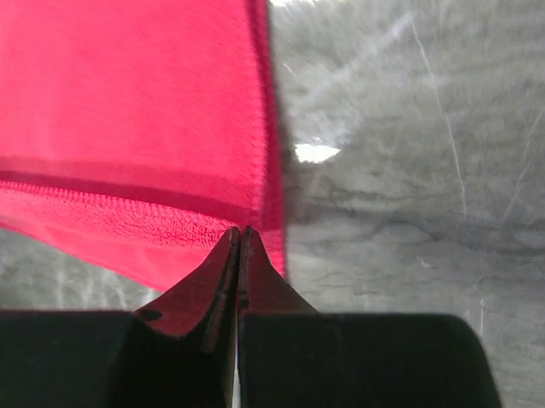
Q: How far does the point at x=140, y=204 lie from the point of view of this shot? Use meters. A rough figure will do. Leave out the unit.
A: 0.19
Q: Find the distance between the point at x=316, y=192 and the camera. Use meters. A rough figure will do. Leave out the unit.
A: 0.17
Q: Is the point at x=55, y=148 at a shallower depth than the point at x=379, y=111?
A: No
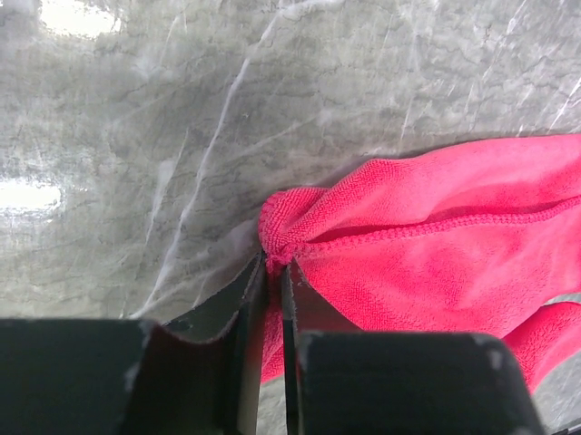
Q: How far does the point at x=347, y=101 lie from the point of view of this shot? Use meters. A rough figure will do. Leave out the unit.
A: 0.16
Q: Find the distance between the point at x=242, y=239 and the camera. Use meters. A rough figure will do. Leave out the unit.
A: 0.16
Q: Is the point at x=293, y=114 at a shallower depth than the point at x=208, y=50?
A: No
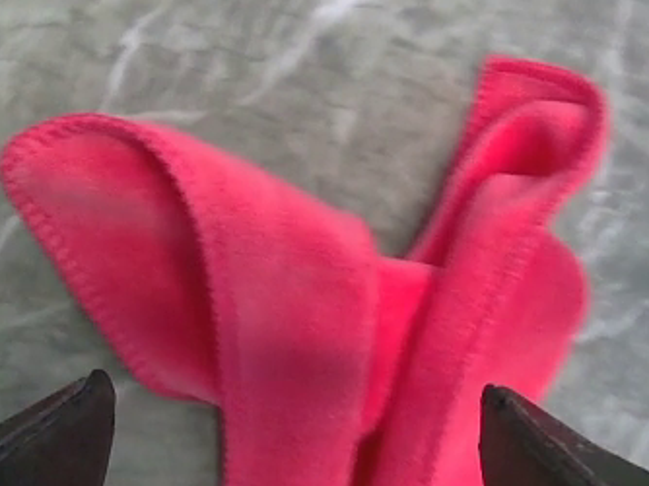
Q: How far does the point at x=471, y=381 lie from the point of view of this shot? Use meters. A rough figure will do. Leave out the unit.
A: 0.23
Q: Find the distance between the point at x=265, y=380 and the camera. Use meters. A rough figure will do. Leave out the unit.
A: 0.20
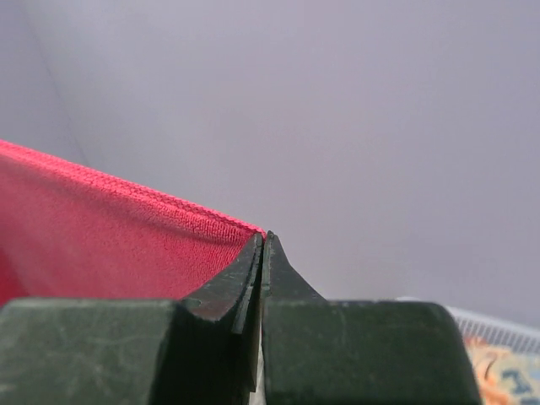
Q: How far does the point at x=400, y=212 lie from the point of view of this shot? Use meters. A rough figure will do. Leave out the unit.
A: 0.60
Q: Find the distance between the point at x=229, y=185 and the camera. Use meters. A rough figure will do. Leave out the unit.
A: 0.72
